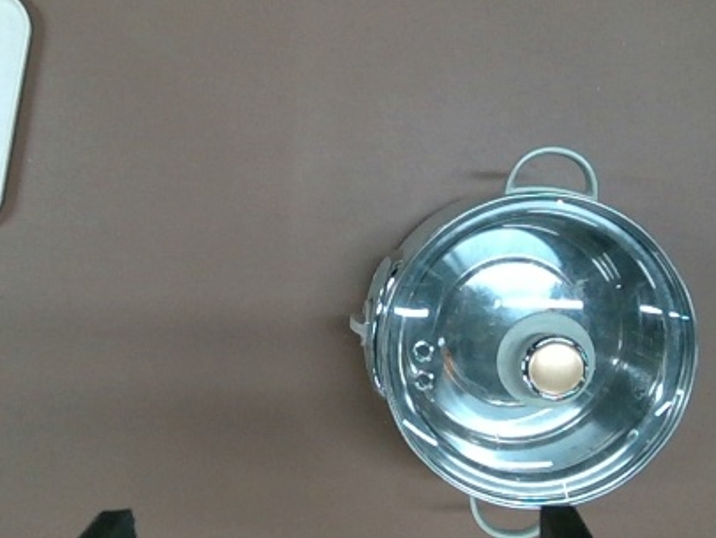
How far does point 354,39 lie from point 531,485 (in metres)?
0.418

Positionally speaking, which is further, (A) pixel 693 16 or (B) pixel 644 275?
(A) pixel 693 16

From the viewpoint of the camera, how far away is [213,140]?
2.096ft

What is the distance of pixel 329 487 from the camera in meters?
0.657

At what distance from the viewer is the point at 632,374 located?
0.554 m

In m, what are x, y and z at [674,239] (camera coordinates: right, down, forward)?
(0.299, -0.028, 0.633)

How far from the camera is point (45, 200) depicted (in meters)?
0.646

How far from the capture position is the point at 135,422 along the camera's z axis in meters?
0.658

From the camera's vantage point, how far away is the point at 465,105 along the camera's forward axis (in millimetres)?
630

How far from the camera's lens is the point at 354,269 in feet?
2.111

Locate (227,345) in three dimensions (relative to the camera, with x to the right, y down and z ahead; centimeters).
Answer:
(-12.3, 7.3, 65.1)

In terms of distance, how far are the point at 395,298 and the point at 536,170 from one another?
0.676 ft

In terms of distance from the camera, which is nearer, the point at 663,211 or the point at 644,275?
the point at 644,275

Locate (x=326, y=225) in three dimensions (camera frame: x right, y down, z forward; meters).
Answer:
(-0.029, -0.040, 0.641)

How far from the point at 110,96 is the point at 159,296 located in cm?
19.0

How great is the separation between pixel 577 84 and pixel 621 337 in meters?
0.237

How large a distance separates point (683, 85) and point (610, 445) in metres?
0.338

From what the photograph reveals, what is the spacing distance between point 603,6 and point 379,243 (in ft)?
0.990

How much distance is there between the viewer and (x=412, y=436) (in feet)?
1.725

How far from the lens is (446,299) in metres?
0.579
